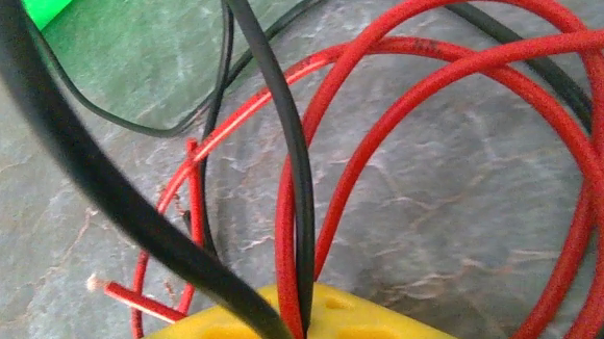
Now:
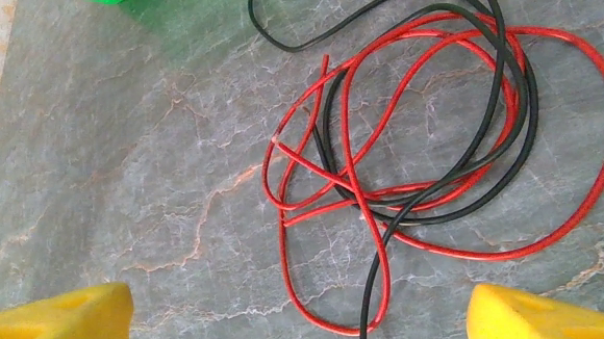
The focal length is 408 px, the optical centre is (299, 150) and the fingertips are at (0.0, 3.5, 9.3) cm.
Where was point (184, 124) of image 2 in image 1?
[106, 253]
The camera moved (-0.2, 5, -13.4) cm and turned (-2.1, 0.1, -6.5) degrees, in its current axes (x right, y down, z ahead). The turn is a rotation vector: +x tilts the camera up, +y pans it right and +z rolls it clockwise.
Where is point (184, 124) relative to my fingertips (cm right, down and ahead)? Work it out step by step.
In image 1: (106, 253)
Lens distortion: small
With the camera's turn undone = (106, 253) rotated by (2.1, -0.1, 6.5) degrees = (97, 215)
Shift in y = 215 - 124 = 91 px
Pixels from centre = 215 - 150 = 65 px
Depth = (focal length · move down - pixels from centre · move ahead) / shift = (408 · 5 - 65 · (-13.4)) / 91 = (2040 - (-871)) / 91 = 2911 / 91 = 32.0 cm
Right of the camera = (x - centre x) · depth / focal length = (184 - 299) · 32.0 / 408 = -9.0 cm
Down from the camera = (y - centre y) · depth / focal length = (124 - 150) · 32.0 / 408 = -2.0 cm
From the fingertips = (right, down, depth) - fingertips = (-9.0, -2.0, 32.0) - (0.0, 3.5, 9.3) = (-9.0, -5.5, 22.7) cm
Would the fingertips close on that exact spot? no
